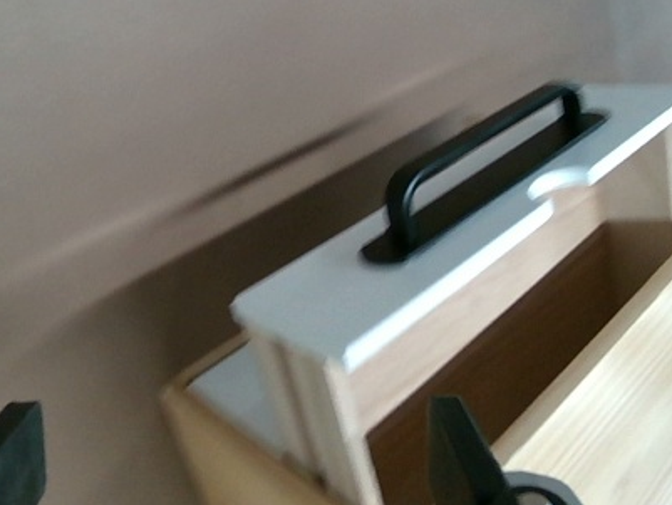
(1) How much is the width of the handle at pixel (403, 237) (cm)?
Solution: 3.7 centimeters, roughly.
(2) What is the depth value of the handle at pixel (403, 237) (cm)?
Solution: Roughly 30.8 centimeters from the viewpoint.
